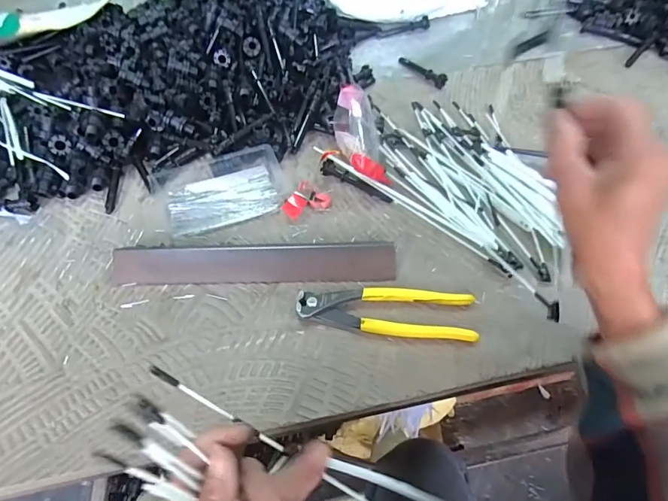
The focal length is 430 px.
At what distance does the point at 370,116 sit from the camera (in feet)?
1.678

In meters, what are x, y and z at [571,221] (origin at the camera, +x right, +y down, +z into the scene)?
(0.158, -0.019, 0.284)

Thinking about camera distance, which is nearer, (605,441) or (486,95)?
(605,441)

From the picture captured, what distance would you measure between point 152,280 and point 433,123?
0.394 m

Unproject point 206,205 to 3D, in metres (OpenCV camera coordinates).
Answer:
(-0.150, -0.053, 0.500)

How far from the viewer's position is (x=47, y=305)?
16.70 inches

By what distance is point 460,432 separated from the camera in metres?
1.104

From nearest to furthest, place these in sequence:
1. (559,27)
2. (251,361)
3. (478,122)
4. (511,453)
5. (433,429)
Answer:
(251,361) → (478,122) → (559,27) → (511,453) → (433,429)

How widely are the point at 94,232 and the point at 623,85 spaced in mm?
773

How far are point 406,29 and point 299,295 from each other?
58.2 centimetres

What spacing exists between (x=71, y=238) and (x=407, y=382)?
0.397 metres

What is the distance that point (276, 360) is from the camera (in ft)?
1.253

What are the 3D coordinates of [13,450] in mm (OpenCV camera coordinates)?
(-258, 160, 342)

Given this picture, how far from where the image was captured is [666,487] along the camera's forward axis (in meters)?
0.252

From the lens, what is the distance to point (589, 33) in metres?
0.743

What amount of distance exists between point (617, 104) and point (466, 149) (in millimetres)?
262

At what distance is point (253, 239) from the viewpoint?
472 millimetres

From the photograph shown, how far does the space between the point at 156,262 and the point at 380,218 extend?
24.4cm

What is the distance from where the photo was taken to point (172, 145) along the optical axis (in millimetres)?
558

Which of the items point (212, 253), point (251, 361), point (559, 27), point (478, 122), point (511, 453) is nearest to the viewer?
point (251, 361)

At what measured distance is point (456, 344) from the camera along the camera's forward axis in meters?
0.383

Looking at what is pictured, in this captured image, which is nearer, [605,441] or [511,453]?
[605,441]

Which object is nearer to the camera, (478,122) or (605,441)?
(605,441)
